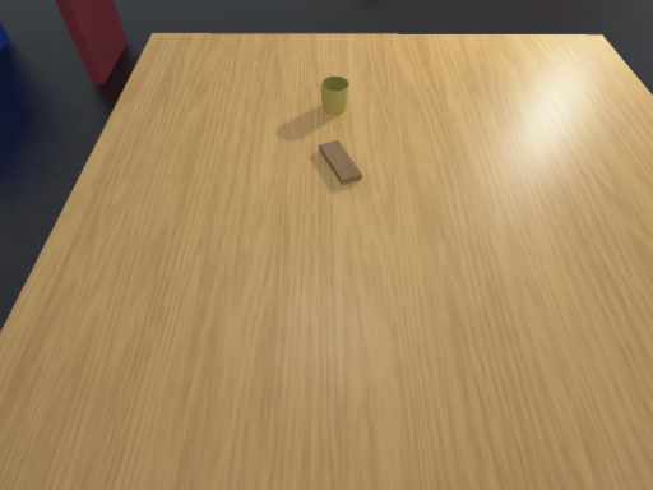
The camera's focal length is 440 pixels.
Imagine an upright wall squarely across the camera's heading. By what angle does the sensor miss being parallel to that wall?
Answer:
51 degrees
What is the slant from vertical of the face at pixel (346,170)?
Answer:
89 degrees
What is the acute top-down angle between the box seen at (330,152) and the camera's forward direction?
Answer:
24 degrees
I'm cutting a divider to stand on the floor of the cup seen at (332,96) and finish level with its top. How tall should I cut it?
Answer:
1.7 in
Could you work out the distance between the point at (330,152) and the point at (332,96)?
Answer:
4.9 in
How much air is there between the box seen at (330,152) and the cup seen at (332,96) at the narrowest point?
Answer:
3.4 in
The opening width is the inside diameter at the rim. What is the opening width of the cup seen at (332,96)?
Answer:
2.0 in
